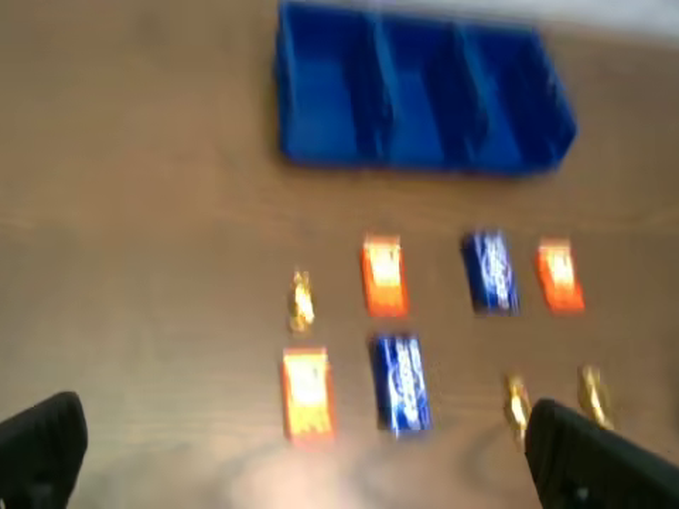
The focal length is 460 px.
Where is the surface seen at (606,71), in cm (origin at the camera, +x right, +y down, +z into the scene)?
(37.9, -26.2, 69.2)

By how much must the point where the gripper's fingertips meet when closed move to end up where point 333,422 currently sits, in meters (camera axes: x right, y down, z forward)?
(0.003, 0.101, 0.280)

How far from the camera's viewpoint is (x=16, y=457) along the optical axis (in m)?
0.074

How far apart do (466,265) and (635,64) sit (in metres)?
0.489

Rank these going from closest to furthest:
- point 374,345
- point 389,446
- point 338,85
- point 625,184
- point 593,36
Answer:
point 389,446 → point 374,345 → point 338,85 → point 625,184 → point 593,36

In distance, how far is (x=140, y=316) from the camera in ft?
1.192

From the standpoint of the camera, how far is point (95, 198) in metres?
0.392

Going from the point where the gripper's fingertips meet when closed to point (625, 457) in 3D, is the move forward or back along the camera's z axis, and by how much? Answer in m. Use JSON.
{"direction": "back", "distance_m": 0.024}

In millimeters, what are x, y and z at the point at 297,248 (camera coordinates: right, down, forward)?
(-40, -6, 431)

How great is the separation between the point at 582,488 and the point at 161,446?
0.324 metres

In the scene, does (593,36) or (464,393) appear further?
(593,36)

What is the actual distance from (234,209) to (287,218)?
0.171 ft

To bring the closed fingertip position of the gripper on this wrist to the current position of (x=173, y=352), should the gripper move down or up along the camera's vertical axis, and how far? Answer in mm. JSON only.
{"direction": "down", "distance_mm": 44}

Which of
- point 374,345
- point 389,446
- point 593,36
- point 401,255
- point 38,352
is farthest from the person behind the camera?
point 593,36

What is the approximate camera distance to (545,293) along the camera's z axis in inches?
19.44

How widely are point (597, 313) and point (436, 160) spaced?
0.761 ft

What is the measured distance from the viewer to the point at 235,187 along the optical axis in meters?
0.439

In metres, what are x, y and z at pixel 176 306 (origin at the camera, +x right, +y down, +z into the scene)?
(-0.138, 0.044, 0.375)

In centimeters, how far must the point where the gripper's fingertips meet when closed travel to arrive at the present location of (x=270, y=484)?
28.6

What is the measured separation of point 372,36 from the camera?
460mm

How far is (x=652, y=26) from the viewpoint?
0.752 meters

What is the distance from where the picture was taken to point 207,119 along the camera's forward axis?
1.516 feet

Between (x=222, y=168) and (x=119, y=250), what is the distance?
12.8 cm

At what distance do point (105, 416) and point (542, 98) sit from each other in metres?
0.520

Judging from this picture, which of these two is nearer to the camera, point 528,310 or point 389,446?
point 389,446

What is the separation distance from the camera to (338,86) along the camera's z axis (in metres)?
0.526
